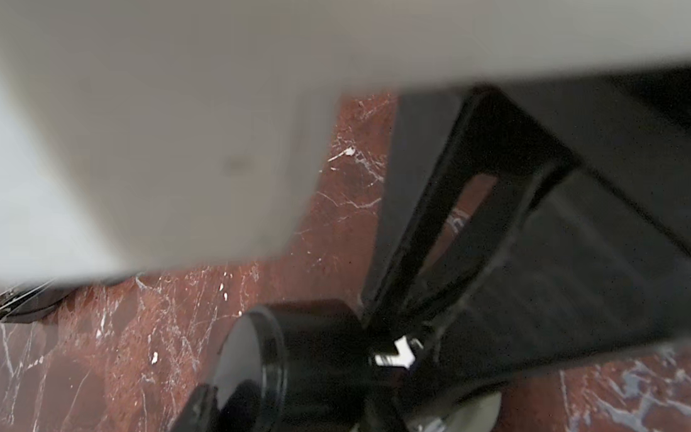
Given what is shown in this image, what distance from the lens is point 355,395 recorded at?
0.10 meters

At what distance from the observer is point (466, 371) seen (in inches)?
3.31

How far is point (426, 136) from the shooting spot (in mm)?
82

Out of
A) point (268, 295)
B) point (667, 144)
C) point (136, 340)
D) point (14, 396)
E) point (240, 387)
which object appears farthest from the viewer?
point (14, 396)

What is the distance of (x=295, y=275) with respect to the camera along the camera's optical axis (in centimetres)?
20.1

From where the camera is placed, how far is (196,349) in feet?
0.75

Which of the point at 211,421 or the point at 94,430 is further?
the point at 94,430

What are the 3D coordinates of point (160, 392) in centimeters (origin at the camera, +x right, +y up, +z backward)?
(-10.5, -9.2, -23.7)

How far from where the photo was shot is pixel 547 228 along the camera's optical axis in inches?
2.51

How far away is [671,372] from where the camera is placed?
12.6 centimetres

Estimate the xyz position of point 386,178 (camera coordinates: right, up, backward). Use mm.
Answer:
(8, 8, -94)

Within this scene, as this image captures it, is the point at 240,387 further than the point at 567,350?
Yes

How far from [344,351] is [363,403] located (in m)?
0.01

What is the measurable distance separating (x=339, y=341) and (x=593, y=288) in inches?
2.18

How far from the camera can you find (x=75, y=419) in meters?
0.28

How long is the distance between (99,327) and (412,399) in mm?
270

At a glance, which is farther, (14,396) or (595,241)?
(14,396)

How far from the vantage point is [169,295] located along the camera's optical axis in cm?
25.1

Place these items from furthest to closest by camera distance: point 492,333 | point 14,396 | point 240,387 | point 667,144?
point 14,396 → point 240,387 → point 492,333 → point 667,144

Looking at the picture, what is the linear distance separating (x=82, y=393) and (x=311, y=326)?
0.27 m

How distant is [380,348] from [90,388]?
0.865 feet

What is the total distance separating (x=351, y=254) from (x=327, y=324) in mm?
85

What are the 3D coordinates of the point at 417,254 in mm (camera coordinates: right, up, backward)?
(15, -7, -96)
